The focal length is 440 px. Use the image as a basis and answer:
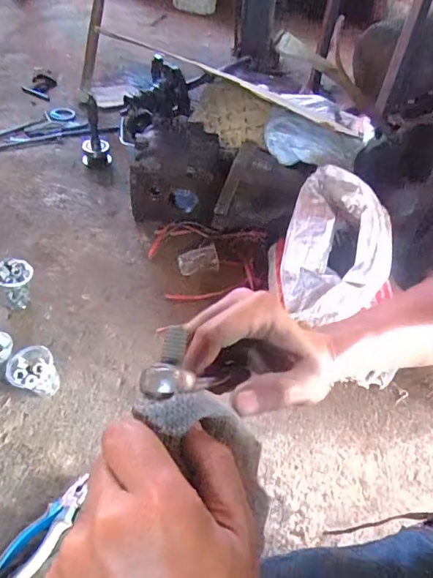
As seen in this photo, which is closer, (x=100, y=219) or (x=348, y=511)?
(x=348, y=511)

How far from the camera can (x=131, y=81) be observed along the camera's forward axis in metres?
1.882

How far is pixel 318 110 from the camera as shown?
146.0 centimetres

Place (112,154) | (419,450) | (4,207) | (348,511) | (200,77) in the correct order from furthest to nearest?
(200,77) > (112,154) > (4,207) > (419,450) > (348,511)

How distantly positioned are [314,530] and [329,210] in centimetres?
57.3

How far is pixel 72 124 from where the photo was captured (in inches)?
59.35

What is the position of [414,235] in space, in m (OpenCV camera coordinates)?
(0.492, -0.134, 1.085)

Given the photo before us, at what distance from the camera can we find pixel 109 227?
112.0 centimetres

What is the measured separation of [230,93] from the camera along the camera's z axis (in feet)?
3.771

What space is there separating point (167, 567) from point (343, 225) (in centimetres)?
85.3

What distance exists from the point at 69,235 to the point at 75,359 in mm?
379

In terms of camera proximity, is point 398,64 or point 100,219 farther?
point 398,64

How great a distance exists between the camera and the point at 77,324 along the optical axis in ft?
2.966

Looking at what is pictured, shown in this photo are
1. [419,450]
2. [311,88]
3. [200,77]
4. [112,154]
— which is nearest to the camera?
[419,450]

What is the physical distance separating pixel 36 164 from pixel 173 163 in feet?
1.759

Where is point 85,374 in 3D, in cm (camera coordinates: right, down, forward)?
(-24.6, 16.0, 81.9)

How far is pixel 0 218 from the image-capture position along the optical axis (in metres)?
1.106

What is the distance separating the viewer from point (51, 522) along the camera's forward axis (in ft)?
2.055

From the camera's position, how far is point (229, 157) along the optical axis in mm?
1089

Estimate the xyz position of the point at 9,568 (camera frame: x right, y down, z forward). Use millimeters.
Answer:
(-282, 381, 594)

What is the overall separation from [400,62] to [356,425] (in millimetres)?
1165

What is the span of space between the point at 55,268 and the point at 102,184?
1.173 feet

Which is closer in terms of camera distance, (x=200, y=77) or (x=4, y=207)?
(x=4, y=207)
